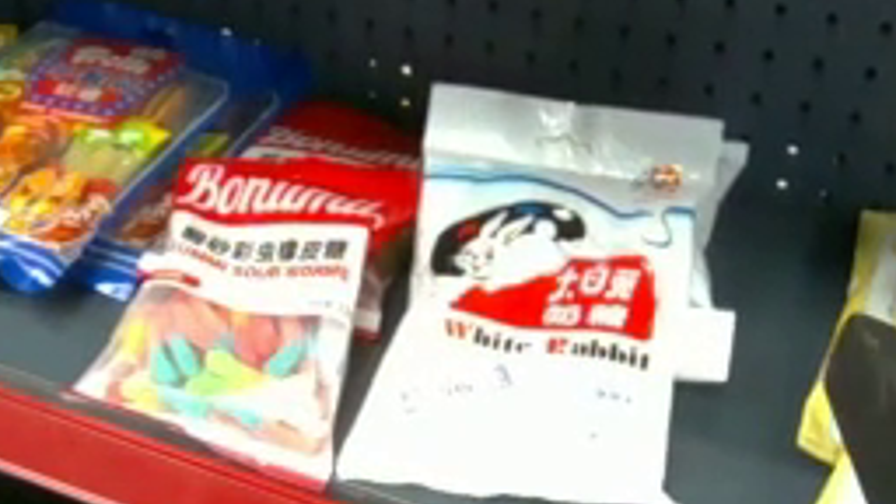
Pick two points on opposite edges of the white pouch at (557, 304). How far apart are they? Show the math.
Real size ≈ 11.7 cm
Edge pixels: (415, 276), (676, 328)
Size in the image = √((676 - 415)² + (328 - 276)²) = 266 px
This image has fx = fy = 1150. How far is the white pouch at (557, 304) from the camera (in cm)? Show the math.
Distance = focal length · real size / size in the image = 1150 · 11.7 / 266 = 50.6 cm
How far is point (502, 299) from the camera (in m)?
0.515
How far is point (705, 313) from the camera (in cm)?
51.5
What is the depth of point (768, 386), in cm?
53.1
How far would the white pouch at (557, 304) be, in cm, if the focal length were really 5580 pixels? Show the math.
Distance = focal length · real size / size in the image = 5580 · 11.7 / 266 = 245.4 cm
